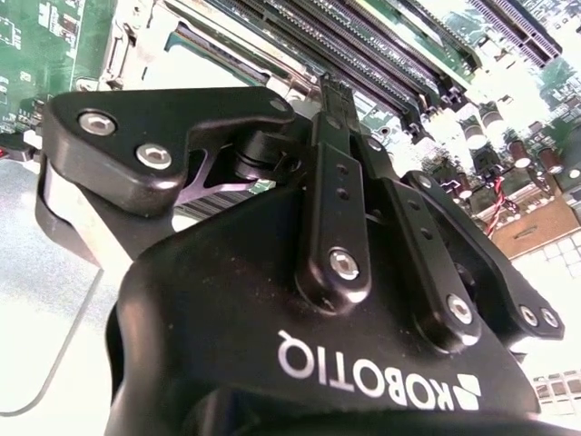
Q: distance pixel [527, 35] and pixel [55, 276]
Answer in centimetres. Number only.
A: 22.6
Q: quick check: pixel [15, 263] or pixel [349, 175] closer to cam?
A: pixel [349, 175]
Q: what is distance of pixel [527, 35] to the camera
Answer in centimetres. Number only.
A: 12.3
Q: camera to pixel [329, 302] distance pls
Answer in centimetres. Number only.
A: 6.1
